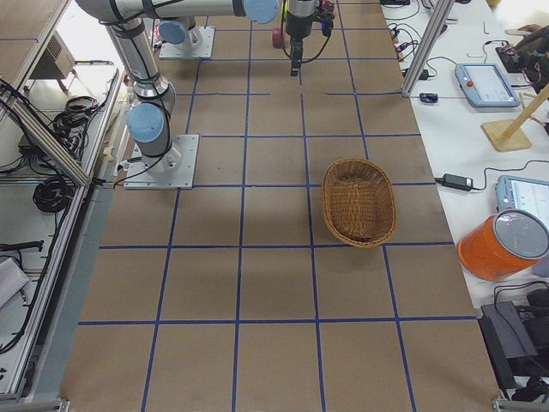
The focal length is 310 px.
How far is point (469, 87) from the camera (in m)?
1.492
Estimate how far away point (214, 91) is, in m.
1.438
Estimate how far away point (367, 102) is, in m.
1.395
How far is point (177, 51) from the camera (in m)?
1.554
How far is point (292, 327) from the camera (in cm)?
93.6
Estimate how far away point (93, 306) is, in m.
0.970
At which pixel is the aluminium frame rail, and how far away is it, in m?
(438, 18), 1.102 m
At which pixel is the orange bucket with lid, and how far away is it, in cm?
(505, 244), 91.9 cm
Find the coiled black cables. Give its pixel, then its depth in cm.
(53, 195), 199.0 cm
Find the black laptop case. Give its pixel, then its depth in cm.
(516, 337), 90.1 cm
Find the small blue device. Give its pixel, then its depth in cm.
(426, 97), 149.5 cm
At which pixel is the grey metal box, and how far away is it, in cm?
(57, 62), 220.7 cm
